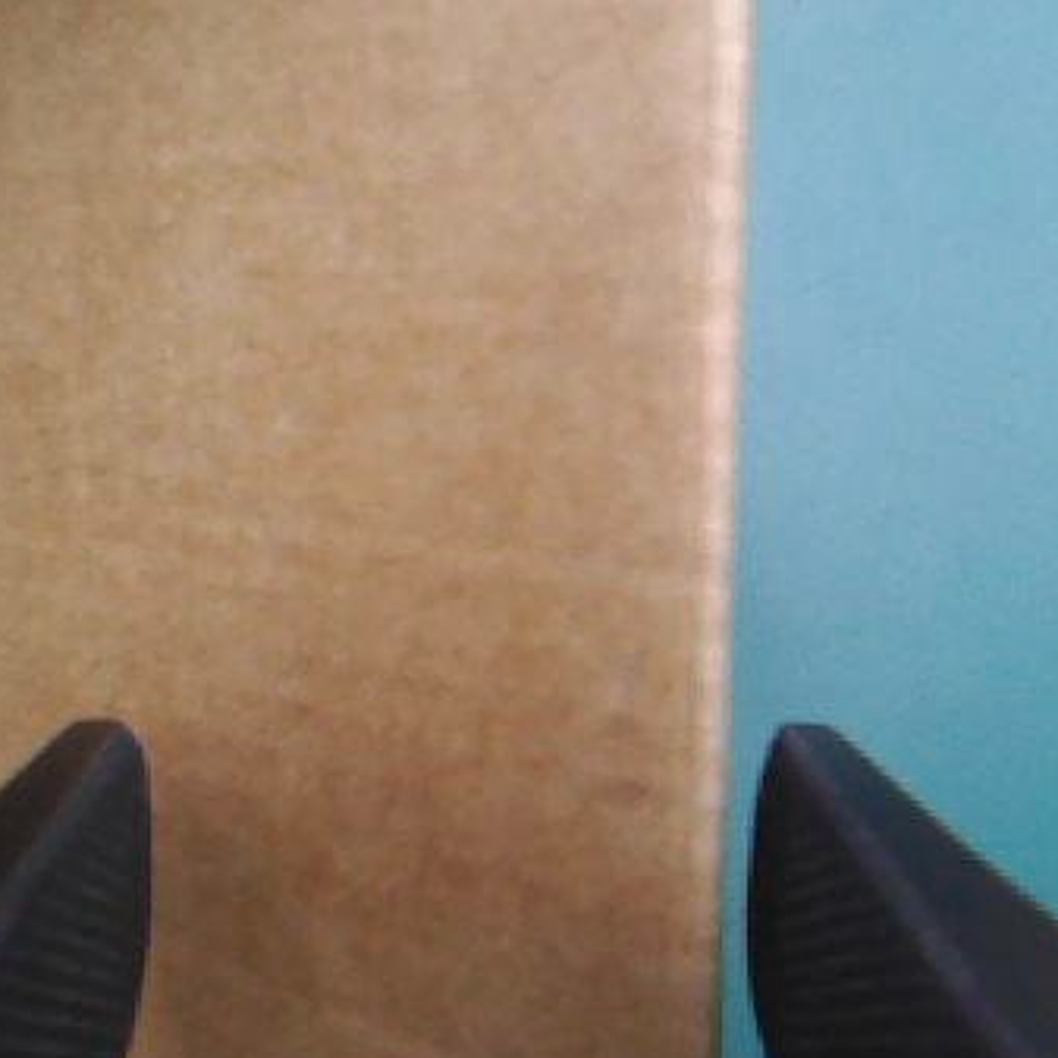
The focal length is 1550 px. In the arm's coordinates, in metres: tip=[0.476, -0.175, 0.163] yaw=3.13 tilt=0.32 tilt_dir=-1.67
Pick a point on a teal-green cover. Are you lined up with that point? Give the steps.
Teal-green cover: pixel (1037, 560)
Spot straight below the gripper: (446, 834)
Gap right in the picture ~ 0.085 m
Gap up in the picture ~ 0.010 m
Picture right, in the arm's axes = (cos(yaw), sin(yaw)) = (cos(3.13), sin(3.13)) = (-1.000, 0.012)
Picture up, in the arm's axes = (-sin(yaw), cos(yaw)) = (-0.012, -1.000)
Move = gap right * picture right + gap up * picture up = 0.085 * (-1.000, 0.012) + 0.010 * (-0.012, -1.000) = (-0.085, -0.009) m
Target = tip + move = (0.476, -0.175) + (-0.085, -0.009) = (0.391, -0.184) m
Length of the move = sqrt((-0.085)**2 + (-0.009)**2) = 0.085 m
Lined up (within 0.02 m)? 0.085 >= 0.02, so no
